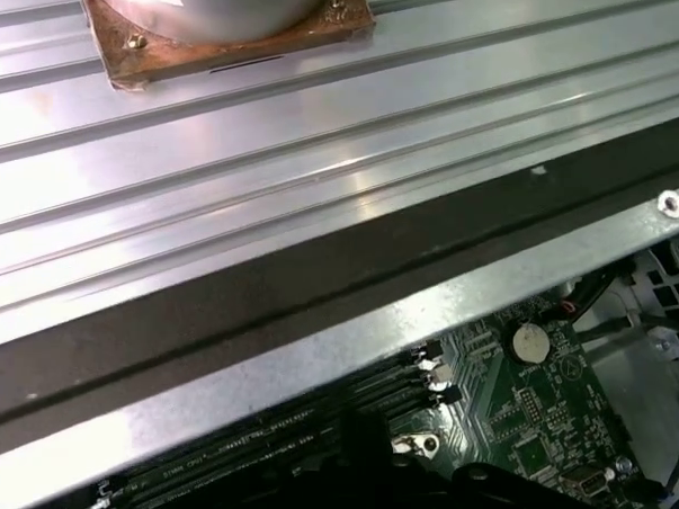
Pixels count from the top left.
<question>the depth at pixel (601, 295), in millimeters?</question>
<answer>About 262 millimeters</answer>
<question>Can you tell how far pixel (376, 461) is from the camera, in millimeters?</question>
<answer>About 111 millimeters</answer>
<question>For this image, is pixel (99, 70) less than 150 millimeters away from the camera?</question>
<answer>No</answer>
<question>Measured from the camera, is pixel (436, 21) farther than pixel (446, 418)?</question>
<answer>Yes</answer>
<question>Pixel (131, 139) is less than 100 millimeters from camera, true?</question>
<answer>No</answer>
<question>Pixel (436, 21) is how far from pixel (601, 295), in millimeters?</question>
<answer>About 201 millimeters</answer>
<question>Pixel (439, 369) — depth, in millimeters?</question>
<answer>About 197 millimeters</answer>
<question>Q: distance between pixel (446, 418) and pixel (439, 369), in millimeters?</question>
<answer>About 30 millimeters</answer>
